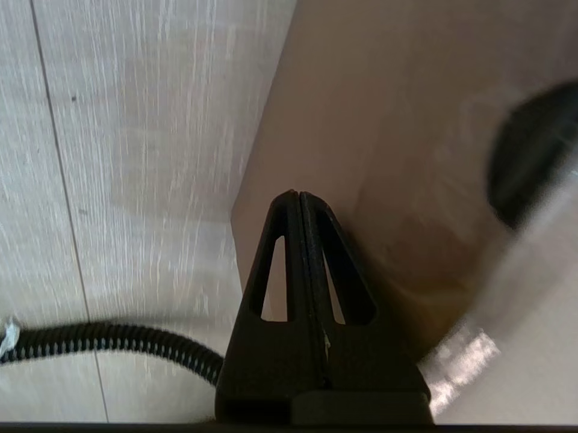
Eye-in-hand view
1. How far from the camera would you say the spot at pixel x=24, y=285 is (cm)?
26.3 cm
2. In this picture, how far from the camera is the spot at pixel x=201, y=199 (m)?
0.246 m
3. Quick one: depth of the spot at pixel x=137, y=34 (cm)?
17.2 cm
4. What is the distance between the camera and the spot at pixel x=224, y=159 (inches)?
9.0 in
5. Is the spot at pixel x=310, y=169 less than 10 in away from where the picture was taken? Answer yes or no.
yes
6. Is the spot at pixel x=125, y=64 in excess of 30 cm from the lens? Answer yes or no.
no
